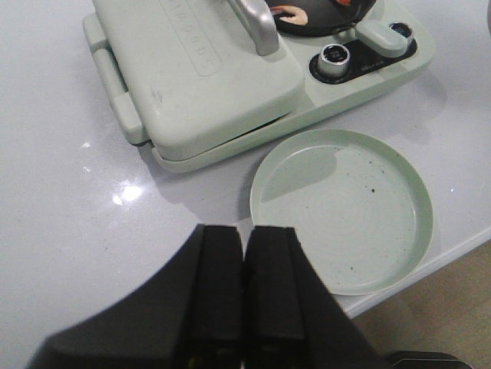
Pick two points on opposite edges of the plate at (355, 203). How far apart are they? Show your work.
Actual size: about 18.2 cm
Edge pixels: (279, 145), (415, 267)
Size in the image = sqrt((415 - 279)^2 + (267 - 145)^2) = 183 px
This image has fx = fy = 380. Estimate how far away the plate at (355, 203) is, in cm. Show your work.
Depth = focal length * actual size / size in the image = 380 * 18.2 / 183 = 37.8 cm
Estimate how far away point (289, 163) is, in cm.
42.8
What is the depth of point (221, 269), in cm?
9.3
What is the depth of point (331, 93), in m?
0.41
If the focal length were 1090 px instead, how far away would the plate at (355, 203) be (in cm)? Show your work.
Depth = focal length * actual size / size in the image = 1090 * 18.2 / 183 = 108.4 cm
